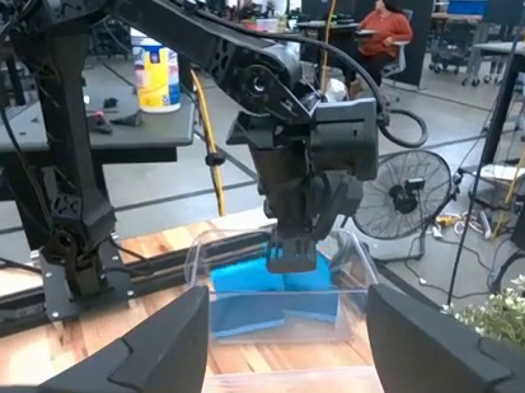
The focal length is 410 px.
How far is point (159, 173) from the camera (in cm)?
337.7
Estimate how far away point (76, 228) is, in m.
0.539
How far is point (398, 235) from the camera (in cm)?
222.0
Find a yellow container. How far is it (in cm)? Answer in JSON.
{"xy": [153, 74], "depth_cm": 101.6}
